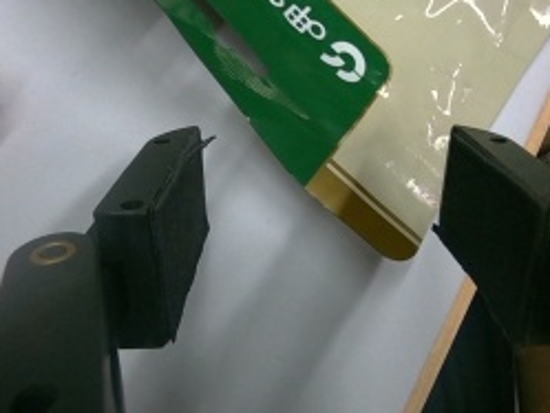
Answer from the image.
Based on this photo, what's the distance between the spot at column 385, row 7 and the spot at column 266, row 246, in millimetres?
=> about 74 mm
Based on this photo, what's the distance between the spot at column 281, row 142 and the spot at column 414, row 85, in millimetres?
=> about 45 mm
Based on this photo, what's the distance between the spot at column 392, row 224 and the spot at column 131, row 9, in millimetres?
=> about 80 mm
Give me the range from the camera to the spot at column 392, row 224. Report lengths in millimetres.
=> about 116 mm
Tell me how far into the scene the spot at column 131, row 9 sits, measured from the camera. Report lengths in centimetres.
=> about 11.1 cm
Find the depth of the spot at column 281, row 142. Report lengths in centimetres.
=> about 10.9 cm
